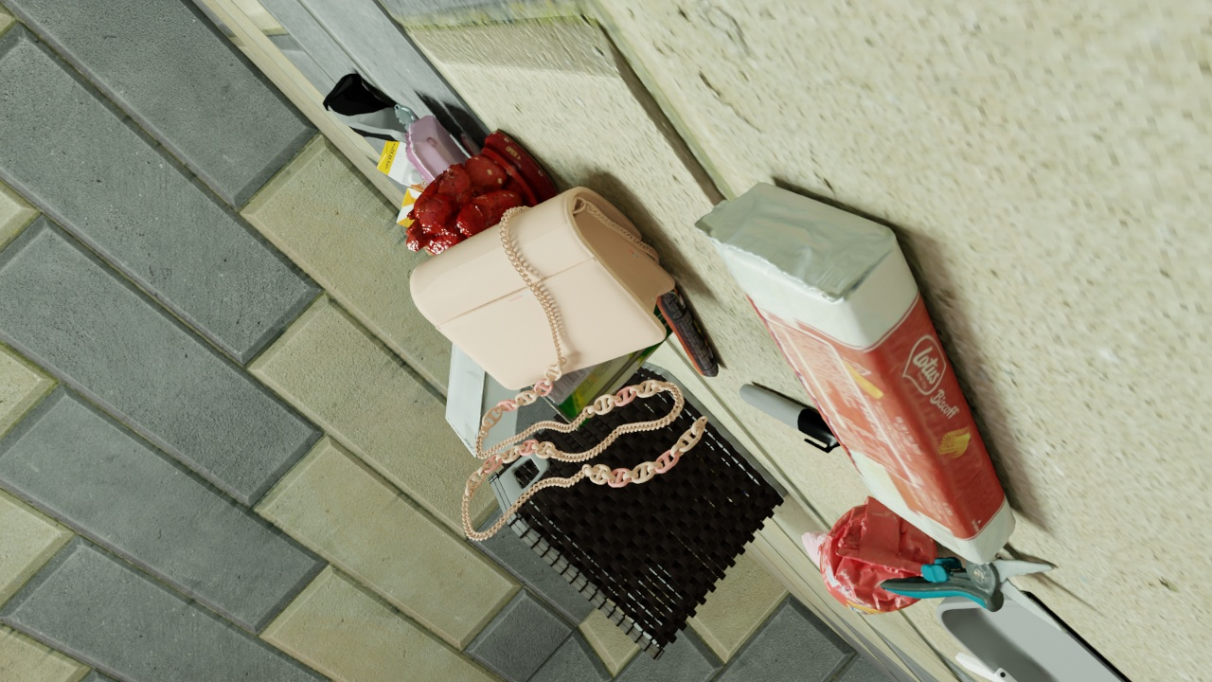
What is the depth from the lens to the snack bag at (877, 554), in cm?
66.9
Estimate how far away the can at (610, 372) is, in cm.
67.5
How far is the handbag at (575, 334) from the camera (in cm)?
54.6
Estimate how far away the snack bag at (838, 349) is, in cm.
38.4
